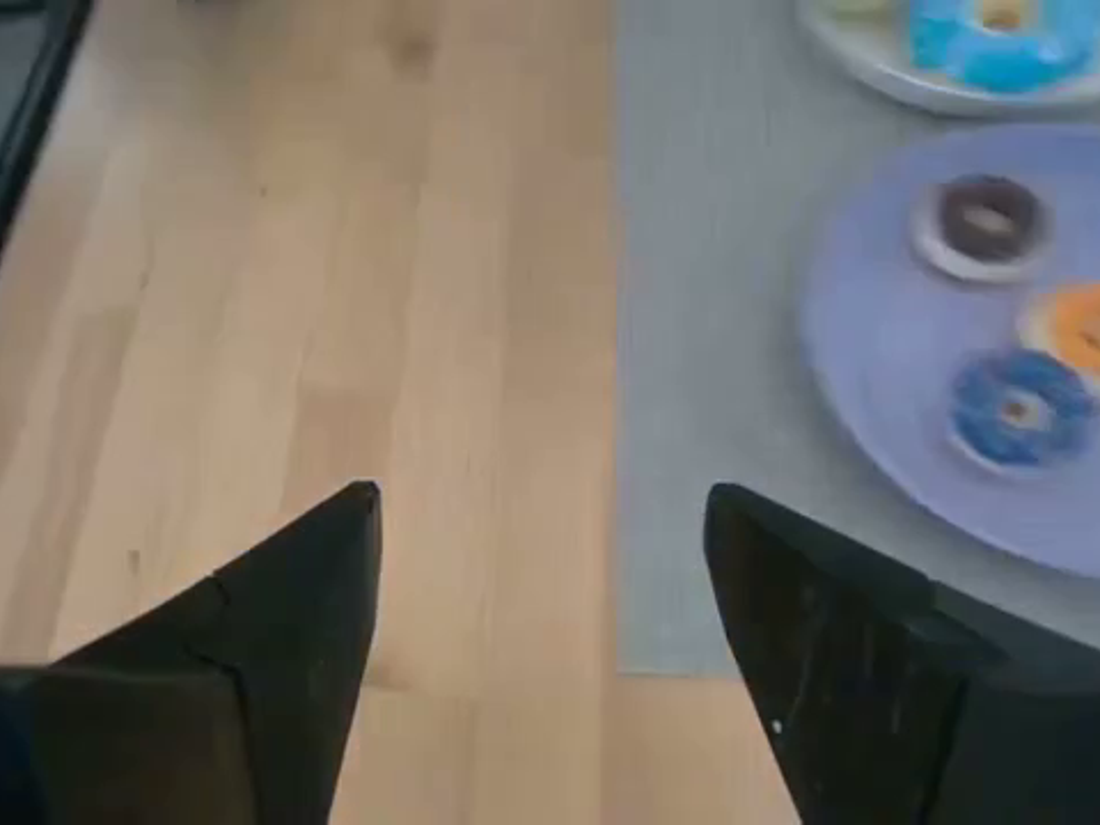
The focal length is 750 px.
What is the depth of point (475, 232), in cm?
37.5
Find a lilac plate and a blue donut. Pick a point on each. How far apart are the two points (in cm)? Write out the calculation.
Lilac plate: pixel (1098, 519), depth ~ 28.0 cm
Blue donut: pixel (1023, 411), depth ~ 28.1 cm
Offset in the image plane ~ 5.0 cm
Depth offset = 28.1 - 28.0 = 0.1 cm
Distance = sqrt(offset in the image plane**2 + depth offset**2) = sqrt(5.0**2 + 0.1**2) = 5.0 cm
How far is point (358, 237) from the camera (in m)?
0.383
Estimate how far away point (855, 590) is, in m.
0.074
